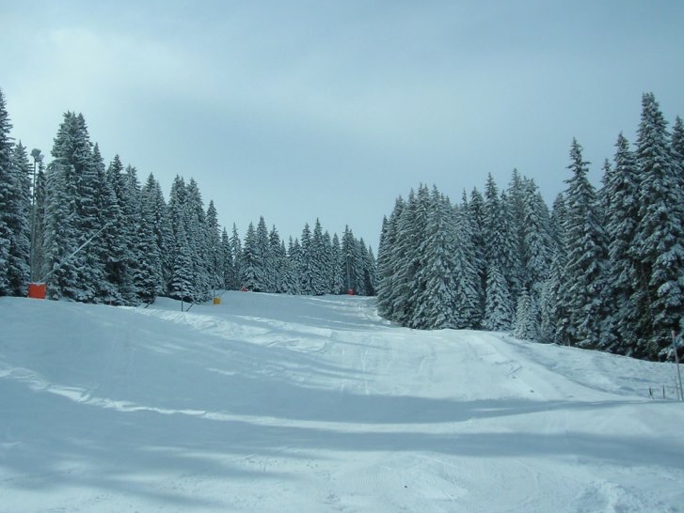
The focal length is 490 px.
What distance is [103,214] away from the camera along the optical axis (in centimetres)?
3834

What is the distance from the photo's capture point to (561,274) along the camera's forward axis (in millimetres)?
34888

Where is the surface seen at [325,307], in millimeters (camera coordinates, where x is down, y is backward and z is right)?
(6580, -63848, -2375)

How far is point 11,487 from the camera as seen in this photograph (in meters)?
7.21

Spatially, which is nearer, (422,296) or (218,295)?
(422,296)

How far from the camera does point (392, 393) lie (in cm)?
1650

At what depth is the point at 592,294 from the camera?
104ft

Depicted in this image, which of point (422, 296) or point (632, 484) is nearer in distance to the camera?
point (632, 484)

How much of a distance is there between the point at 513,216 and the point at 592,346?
82.7 ft

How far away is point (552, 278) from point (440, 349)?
16.7m

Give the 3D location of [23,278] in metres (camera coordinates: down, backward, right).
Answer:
(1.43, -29.86, -20.46)

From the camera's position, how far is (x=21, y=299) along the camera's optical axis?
2211 centimetres

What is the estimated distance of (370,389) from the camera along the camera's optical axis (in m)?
16.9

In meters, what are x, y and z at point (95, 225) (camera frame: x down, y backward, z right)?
(-2.40, -37.25, -19.48)

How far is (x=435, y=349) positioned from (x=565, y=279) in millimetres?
15018

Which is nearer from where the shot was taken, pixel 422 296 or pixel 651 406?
pixel 651 406

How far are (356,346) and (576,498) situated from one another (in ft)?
53.3

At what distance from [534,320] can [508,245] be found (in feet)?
36.7

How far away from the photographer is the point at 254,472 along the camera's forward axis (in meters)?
8.70

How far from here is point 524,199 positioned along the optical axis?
54170 mm

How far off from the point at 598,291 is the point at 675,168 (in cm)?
796

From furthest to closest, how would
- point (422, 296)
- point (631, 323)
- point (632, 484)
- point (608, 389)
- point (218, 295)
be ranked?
point (218, 295) > point (422, 296) > point (631, 323) > point (608, 389) > point (632, 484)

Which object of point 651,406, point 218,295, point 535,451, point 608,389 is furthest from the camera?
point 218,295
